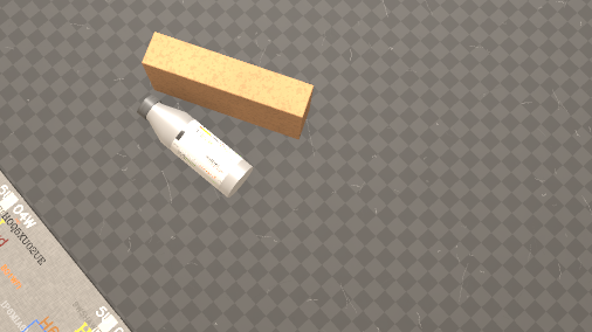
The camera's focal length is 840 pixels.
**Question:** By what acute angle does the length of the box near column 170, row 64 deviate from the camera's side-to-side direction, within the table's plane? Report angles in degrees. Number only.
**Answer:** 19

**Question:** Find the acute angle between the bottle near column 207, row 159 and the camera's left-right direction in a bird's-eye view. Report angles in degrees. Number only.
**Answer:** 39

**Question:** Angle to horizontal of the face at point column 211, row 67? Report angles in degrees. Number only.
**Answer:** 0

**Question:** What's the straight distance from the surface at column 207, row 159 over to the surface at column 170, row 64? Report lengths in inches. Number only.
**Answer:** 4.9

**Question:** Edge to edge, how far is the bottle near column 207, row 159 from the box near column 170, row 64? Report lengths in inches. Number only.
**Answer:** 0.5

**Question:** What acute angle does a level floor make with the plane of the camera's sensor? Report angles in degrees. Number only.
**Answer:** 11

